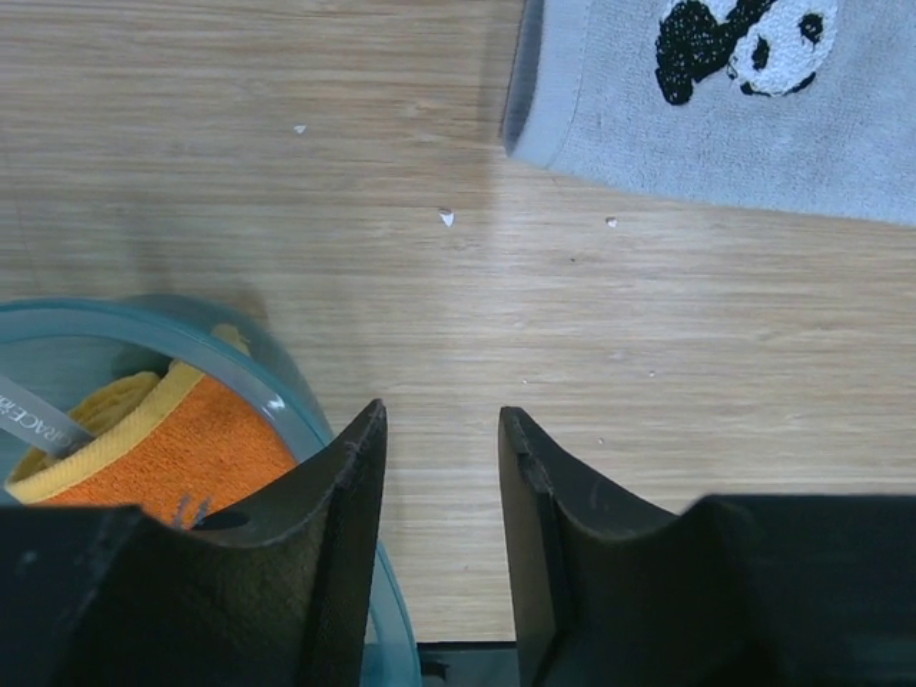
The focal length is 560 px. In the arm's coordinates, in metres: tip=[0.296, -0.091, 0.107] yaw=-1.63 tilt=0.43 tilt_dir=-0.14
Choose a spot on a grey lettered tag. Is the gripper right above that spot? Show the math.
Grey lettered tag: pixel (30, 418)
Going straight down, the gripper lands at: (439, 291)
Offset right in the image ≈ -0.132 m
Offset up in the image ≈ -0.018 m
Image right, in the arm's axes = (cos(yaw), sin(yaw)) = (cos(-1.63), sin(-1.63)) = (-0.059, -0.998)
Image up, in the arm's axes = (-sin(yaw), cos(yaw)) = (0.998, -0.059)
Move = offset right × image right + offset up × image up = -0.132 × (-0.059, -0.998) + (-0.018) × (0.998, -0.059) = (-0.010, 0.133) m
New position = tip + move = (0.296, -0.091) + (-0.010, 0.133) = (0.286, 0.042) m
Length of the move = √((-0.010)² + 0.133²) = 0.133 m
Lined up (within 0.02 m)? 0.133 ≥ 0.02, so no
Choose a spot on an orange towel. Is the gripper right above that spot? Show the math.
Orange towel: pixel (182, 450)
Going straight down, the gripper lands at: (439, 291)
Offset right in the image ≈ -0.095 m
Offset up in the image ≈ -0.042 m
Image right, in the arm's axes = (cos(yaw), sin(yaw)) = (cos(-1.63), sin(-1.63)) = (-0.059, -0.998)
Image up, in the arm's axes = (-sin(yaw), cos(yaw)) = (0.998, -0.059)
Move = offset right × image right + offset up × image up = -0.095 × (-0.059, -0.998) + (-0.042) × (0.998, -0.059) = (-0.036, 0.097) m
New position = tip + move = (0.296, -0.091) + (-0.036, 0.097) = (0.260, 0.006) m
Length of the move = √((-0.036)² + 0.097²) = 0.103 m
Lined up (within 0.02 m)? 0.103 ≥ 0.02, so no
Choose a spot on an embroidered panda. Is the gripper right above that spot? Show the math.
Embroidered panda: pixel (770, 43)
Going straight down, the gripper lands at: (439, 291)
Offset right in the image ≈ 0.115 m
Offset up in the image ≈ 0.093 m
Image right, in the arm's axes = (cos(yaw), sin(yaw)) = (cos(-1.63), sin(-1.63)) = (-0.059, -0.998)
Image up, in the arm's axes = (-sin(yaw), cos(yaw)) = (0.998, -0.059)
Move = offset right × image right + offset up × image up = 0.115 × (-0.059, -0.998) + 0.093 × (0.998, -0.059) = (0.086, -0.120) m
New position = tip + move = (0.296, -0.091) + (0.086, -0.120) = (0.382, -0.211) m
Length of the move = √(0.086² + (-0.120)²) = 0.148 m
Lined up (within 0.02 m)? 0.148 ≥ 0.02, so no
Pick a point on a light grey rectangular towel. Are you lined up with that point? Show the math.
Light grey rectangular towel: pixel (754, 103)
Going straight down, the gripper lands at: (439, 291)
Offset right in the image ≈ 0.114 m
Offset up in the image ≈ 0.074 m
Image right, in the arm's axes = (cos(yaw), sin(yaw)) = (cos(-1.63), sin(-1.63)) = (-0.059, -0.998)
Image up, in the arm's axes = (-sin(yaw), cos(yaw)) = (0.998, -0.059)
Move = offset right × image right + offset up × image up = 0.114 × (-0.059, -0.998) + 0.074 × (0.998, -0.059) = (0.067, -0.118) m
New position = tip + move = (0.296, -0.091) + (0.067, -0.118) = (0.363, -0.209) m
Length of the move = √(0.067² + (-0.118)²) = 0.136 m
Lined up (within 0.02 m)? 0.136 ≥ 0.02, so no
